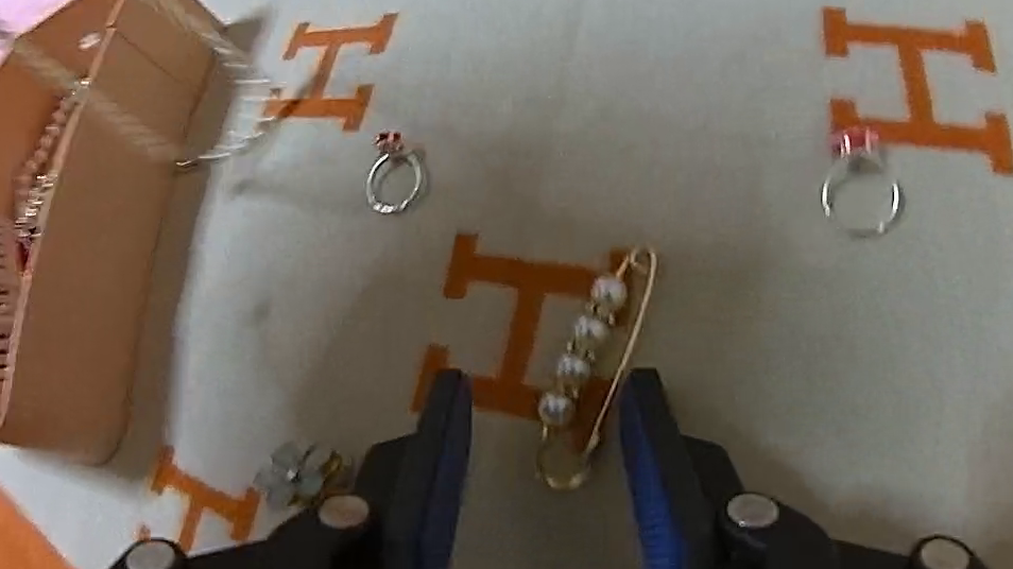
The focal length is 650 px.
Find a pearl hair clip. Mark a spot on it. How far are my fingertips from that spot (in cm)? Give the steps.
Where the fingertips would meet: at (549, 398), depth ≈ 12.9 cm
Pearl hair clip: at (562, 467), depth ≈ 12.8 cm
Ahead = object depth − fingertip depth = 12.8 − 12.9 = -0.1 cm
Right of the fingertips ≈ 0.3 cm
Down from the fingertips ≈ 1.5 cm
Distance = √(ahead² + right² + down²) = √((-0.1)² + 0.3² + 1.5²) = 1.5 cm
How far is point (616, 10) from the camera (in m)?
0.171
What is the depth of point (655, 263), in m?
0.138
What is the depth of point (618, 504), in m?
0.122
